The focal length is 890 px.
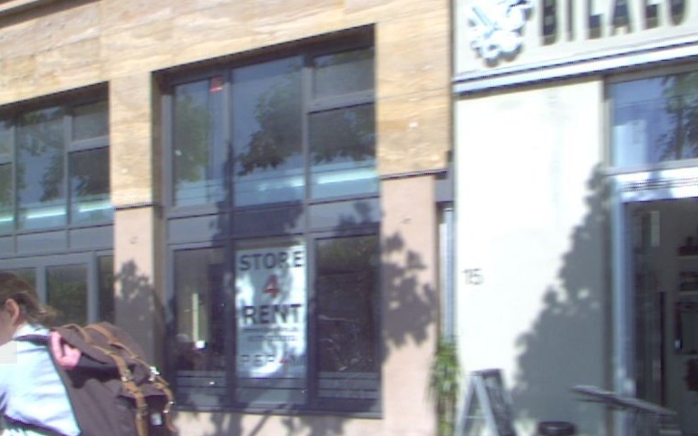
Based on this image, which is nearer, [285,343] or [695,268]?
[285,343]

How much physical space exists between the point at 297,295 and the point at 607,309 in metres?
3.59

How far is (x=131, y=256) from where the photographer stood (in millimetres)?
11374

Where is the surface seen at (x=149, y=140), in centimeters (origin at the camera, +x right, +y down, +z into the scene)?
(-255, -94, 1138)

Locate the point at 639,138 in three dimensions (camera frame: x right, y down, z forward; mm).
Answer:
(2741, -702, 8765)

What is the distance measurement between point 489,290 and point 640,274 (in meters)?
1.51

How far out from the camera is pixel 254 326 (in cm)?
1067

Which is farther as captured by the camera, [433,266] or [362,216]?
[362,216]

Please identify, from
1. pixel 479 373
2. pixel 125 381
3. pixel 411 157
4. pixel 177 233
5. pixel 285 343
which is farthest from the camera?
pixel 177 233

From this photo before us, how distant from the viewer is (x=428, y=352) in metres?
9.28

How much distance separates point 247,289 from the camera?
1076 centimetres

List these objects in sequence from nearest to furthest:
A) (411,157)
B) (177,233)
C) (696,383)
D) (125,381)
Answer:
(125,381)
(411,157)
(177,233)
(696,383)

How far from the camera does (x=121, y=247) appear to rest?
11472 millimetres

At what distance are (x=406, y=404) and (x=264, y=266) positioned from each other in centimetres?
249

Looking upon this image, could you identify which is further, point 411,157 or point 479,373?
point 411,157

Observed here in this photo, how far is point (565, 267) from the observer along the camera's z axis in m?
8.63

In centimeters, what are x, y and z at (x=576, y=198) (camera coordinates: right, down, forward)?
(215, -16, 866)

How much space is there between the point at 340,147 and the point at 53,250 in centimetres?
631

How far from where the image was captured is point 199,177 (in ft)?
39.5

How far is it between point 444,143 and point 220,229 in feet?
10.2

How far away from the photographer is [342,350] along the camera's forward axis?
62.6ft

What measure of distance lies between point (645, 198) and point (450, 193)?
1.93m

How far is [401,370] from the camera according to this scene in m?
9.40
